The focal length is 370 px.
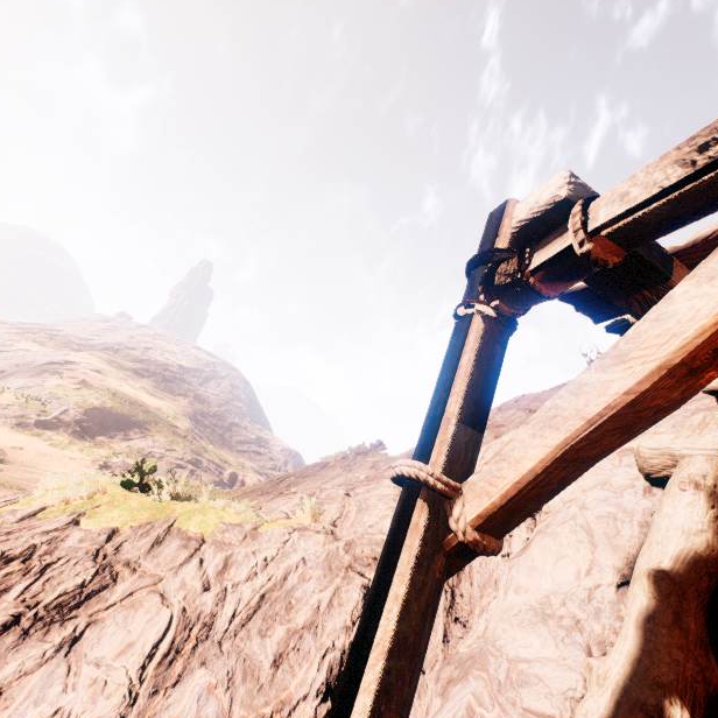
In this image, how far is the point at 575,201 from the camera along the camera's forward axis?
4.90 ft

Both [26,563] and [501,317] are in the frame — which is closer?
[501,317]

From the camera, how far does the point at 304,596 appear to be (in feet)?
12.4

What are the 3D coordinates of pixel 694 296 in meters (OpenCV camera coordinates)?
(1.00, -0.19, 1.11)

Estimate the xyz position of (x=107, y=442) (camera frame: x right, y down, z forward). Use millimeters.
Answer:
(-20177, 6726, 30135)

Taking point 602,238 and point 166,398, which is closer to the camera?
point 602,238

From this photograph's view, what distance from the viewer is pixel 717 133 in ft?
3.54

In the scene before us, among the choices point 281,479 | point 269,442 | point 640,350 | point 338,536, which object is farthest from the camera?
point 269,442

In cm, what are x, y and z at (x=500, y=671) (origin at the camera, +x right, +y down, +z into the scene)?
(91, 202, 239)

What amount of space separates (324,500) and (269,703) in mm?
2757

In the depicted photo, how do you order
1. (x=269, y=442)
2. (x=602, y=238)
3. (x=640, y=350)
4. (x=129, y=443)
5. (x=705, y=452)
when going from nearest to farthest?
1. (x=640, y=350)
2. (x=602, y=238)
3. (x=705, y=452)
4. (x=129, y=443)
5. (x=269, y=442)

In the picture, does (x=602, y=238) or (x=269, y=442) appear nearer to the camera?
(x=602, y=238)

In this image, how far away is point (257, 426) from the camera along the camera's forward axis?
7139 centimetres

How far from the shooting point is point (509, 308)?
6.03ft

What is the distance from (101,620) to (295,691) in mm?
1701

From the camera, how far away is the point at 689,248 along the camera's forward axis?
65.4 inches

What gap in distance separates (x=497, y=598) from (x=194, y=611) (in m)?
2.67

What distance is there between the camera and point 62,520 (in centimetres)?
392

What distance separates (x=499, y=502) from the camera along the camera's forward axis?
1.44 meters

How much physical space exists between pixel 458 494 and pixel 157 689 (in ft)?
9.79

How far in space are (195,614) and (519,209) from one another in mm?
4041

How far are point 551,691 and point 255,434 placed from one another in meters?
67.2

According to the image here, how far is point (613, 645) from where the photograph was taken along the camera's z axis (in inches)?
91.6
